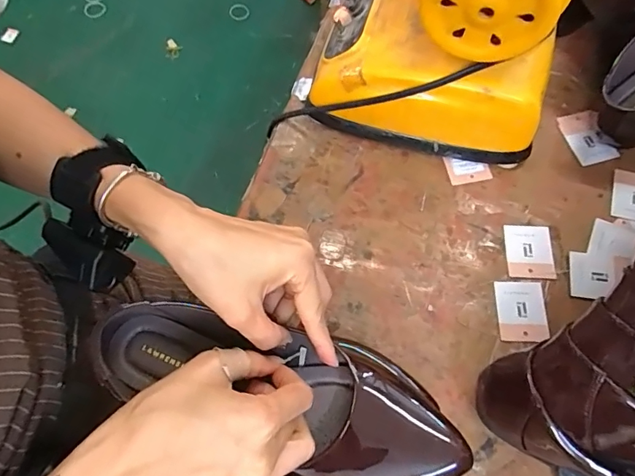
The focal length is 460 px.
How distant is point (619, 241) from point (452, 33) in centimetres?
23.4

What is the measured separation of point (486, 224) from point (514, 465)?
0.639ft

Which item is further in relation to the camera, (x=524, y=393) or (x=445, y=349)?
(x=445, y=349)

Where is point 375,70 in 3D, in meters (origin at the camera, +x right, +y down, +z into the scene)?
(0.049, -0.142, 0.389)

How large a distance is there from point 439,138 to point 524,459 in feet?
0.881

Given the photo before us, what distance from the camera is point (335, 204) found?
0.425 m

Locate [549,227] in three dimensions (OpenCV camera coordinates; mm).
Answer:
(206, -10, 407)

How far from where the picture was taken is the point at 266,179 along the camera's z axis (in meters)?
0.434

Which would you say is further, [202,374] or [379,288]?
[379,288]

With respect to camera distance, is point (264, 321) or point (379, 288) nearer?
point (264, 321)

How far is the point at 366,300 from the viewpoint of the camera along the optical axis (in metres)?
0.390

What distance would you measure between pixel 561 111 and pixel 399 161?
17.1cm

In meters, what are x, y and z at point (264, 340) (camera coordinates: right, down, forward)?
(-0.035, 0.066, 0.298)

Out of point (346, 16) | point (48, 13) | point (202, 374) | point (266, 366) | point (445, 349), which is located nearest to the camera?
point (202, 374)

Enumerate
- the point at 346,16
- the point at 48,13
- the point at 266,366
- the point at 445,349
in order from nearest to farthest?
the point at 266,366 < the point at 445,349 < the point at 346,16 < the point at 48,13

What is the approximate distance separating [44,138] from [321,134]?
0.243 m

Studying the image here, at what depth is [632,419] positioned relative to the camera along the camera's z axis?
10.62 inches

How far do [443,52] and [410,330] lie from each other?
0.228m

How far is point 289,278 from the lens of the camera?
28.5cm

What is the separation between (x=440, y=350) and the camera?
1.216 feet

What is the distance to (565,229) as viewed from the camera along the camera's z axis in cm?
40.7

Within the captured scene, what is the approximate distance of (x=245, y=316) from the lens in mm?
286

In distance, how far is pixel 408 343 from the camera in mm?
375
